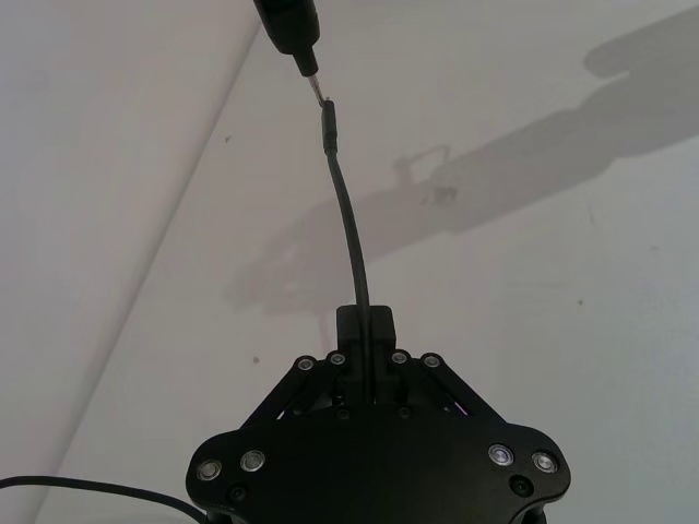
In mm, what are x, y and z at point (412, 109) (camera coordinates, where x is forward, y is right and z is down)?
(407, 61, -146)

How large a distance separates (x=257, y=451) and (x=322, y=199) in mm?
285

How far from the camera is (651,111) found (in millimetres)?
315

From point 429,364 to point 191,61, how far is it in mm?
589

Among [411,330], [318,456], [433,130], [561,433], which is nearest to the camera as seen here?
[318,456]

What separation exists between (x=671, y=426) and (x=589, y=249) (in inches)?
4.24

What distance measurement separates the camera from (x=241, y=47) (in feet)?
2.11

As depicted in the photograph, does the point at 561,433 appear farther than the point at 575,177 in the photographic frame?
No

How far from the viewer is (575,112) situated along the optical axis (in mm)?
338

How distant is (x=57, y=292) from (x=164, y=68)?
317mm

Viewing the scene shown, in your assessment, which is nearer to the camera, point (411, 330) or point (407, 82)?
point (411, 330)

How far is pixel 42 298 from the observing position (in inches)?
15.02

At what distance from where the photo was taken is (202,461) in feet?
0.36

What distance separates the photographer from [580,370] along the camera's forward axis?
22.5 centimetres

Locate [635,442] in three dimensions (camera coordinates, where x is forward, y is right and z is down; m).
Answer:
(0.199, 0.134, 0.084)

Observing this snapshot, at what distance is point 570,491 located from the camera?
0.640ft

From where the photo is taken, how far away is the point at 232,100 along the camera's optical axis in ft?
1.83

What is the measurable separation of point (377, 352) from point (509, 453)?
2.37 inches

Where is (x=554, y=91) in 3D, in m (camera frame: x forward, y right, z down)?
(0.361, 0.174, -0.146)

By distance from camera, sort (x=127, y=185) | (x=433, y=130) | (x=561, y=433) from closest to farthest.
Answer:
1. (x=561, y=433)
2. (x=433, y=130)
3. (x=127, y=185)

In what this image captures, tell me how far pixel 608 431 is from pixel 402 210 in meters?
0.20

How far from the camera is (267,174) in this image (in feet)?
1.42

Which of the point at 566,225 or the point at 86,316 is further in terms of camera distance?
the point at 86,316
